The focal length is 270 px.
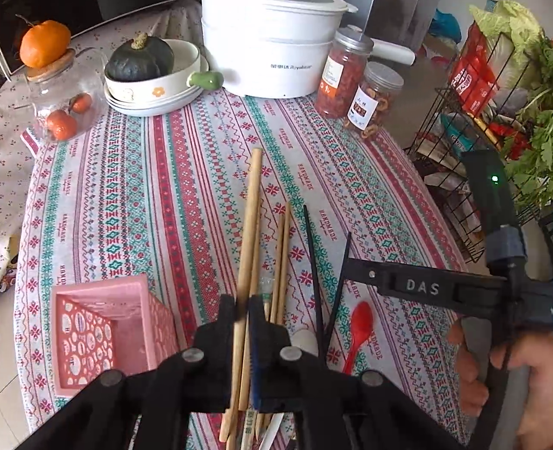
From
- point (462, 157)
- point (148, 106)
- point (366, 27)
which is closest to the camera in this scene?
point (148, 106)

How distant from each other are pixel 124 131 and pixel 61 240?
184 millimetres

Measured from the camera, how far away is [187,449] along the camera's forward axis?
165 millimetres

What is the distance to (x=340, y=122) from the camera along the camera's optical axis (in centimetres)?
40.9

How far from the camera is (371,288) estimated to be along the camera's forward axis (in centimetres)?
27.5

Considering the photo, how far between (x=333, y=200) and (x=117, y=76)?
33.8 centimetres

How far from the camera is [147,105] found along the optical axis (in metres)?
0.311

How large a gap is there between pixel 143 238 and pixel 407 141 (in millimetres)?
597

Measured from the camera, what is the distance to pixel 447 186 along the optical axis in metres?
0.474

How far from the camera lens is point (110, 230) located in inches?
10.01

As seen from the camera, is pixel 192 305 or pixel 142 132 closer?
pixel 192 305

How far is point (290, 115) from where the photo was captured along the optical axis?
390mm

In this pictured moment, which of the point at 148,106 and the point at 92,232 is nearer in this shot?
the point at 92,232

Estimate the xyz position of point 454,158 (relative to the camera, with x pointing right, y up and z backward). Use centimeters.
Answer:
(35.8, 13.2, -42.8)

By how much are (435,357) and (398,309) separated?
0.258 feet

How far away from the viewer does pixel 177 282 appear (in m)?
0.244

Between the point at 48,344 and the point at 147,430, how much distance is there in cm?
25.9

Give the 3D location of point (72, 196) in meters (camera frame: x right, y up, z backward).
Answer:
(-0.255, 0.040, -0.263)

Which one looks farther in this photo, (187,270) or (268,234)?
(268,234)

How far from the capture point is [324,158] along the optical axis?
0.357 meters

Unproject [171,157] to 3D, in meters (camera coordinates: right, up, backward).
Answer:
(-0.133, 0.088, -0.315)

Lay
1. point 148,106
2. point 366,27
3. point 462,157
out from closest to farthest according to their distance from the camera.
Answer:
point 148,106, point 462,157, point 366,27

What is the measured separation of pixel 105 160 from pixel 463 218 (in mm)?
648
